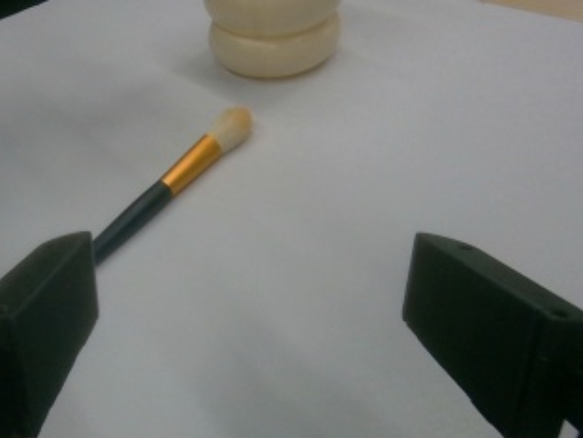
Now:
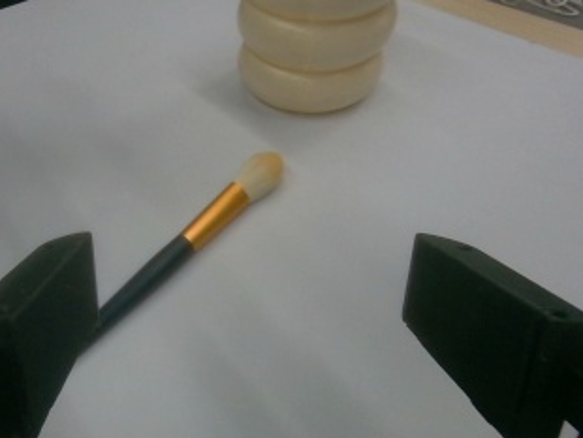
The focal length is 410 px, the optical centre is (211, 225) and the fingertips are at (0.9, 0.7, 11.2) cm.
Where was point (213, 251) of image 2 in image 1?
[189, 198]
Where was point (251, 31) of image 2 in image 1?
[216, 7]
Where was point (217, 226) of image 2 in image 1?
[192, 173]
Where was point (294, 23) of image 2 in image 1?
out of view
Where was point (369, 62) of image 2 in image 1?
[327, 24]
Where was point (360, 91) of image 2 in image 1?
[321, 53]
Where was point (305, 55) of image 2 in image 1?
[265, 20]
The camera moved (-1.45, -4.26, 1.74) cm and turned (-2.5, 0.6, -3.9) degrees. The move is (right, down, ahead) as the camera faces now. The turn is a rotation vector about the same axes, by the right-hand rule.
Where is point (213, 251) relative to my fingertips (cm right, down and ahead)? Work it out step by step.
In image 1: (189, 198)
Lens distortion: small
Corrected for the turn = (189, 198) rotated by (2.5, -0.6, 3.9) degrees = (187, 178)
Parallax in y = 178 − 251 = -73 px
Pixels from centre = 178 − 225 = -47 px
Depth = (focal length × move down − pixels from centre × move ahead) ÷ parallax = (410 × (-4.26) − (-47) × 1.74) ÷ (-73) = (-1746.6 − (-81.78)) ÷ (-73) = -1664.82 ÷ (-73) = 22.8 cm
Right of the camera = (x − centre x) × depth ÷ focal length = (213 − 211) × 22.8 ÷ 410 = 0.1 cm
Down from the camera = (y − centre y) × depth ÷ focal length = (251 − 225) × 22.8 ÷ 410 = 1.4 cm
From the fingertips = (right, down, depth) − fingertips = (0.1, 1.4, 22.8) − (0.9, 0.7, 11.2) = (-0.8, 0.7, 11.6) cm
If I closed now, would that point be between the fingertips? no
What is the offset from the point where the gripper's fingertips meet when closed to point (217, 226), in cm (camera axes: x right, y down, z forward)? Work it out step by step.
In image 1: (192, 173)
Lens distortion: small
Corrected for the turn = (192, 173) rotated by (2.5, -0.6, 3.9) degrees = (192, 153)
Parallax in y = 153 − 226 = -73 px
Pixels from centre = 153 − 225 = -72 px
Depth = (focal length × move down − pixels from centre × move ahead) ÷ parallax = (410 × (-4.26) − (-72) × 1.74) ÷ (-73) = (-1746.6 − (-125.28)) ÷ (-73) = -1621.32 ÷ (-73) = 22.2 cm
Right of the camera = (x − centre x) × depth ÷ focal length = (217 − 211) × 22.2 ÷ 410 = 0.3 cm
Down from the camera = (y − centre y) × depth ÷ focal length = (226 − 225) × 22.2 ÷ 410 = 0.1 cm
From the fingertips = (right, down, depth) − fingertips = (0.3, 0.1, 22.2) − (0.9, 0.7, 11.2) = (-0.6, -0.6, 11.0) cm
If I closed now, would that point be between the fingertips? no
